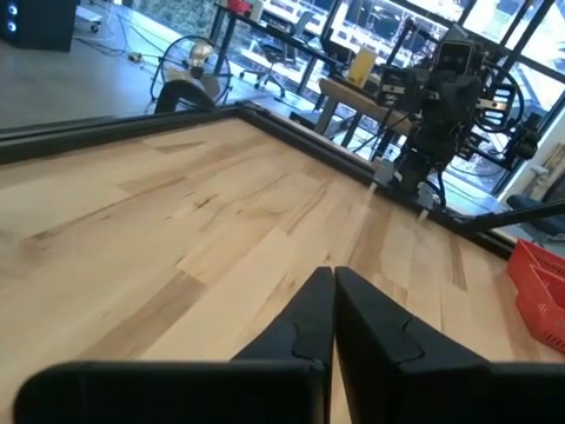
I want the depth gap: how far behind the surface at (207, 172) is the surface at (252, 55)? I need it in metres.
4.04
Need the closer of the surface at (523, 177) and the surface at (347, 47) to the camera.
surface at (523, 177)
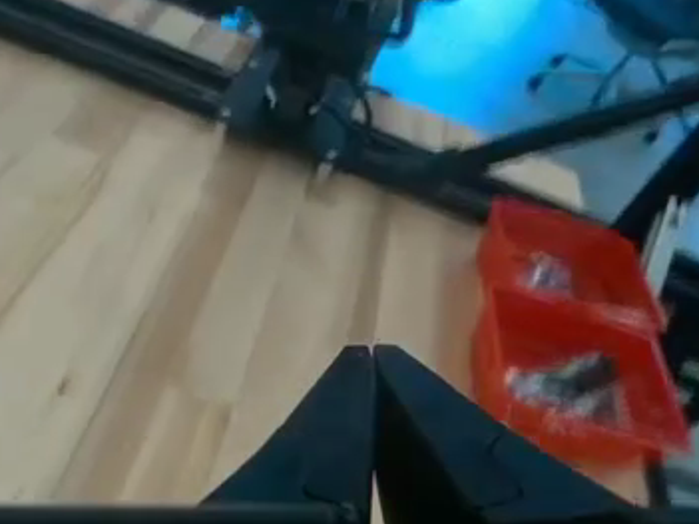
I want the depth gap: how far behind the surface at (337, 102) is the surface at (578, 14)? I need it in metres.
3.24
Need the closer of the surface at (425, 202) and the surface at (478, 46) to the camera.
surface at (425, 202)
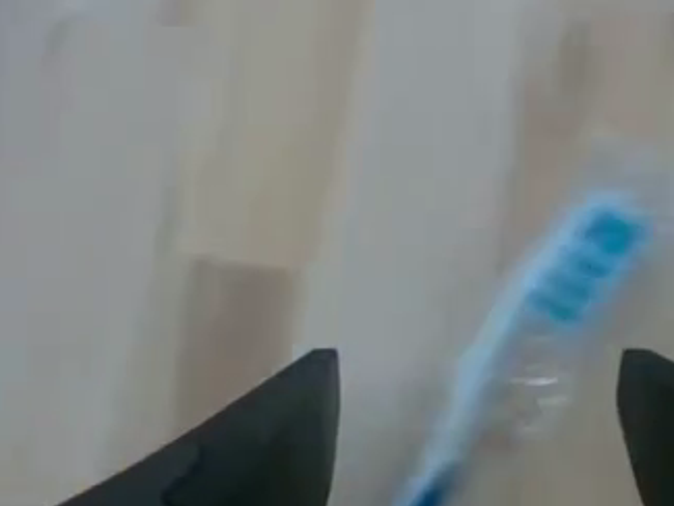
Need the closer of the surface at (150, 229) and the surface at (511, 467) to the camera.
surface at (511, 467)
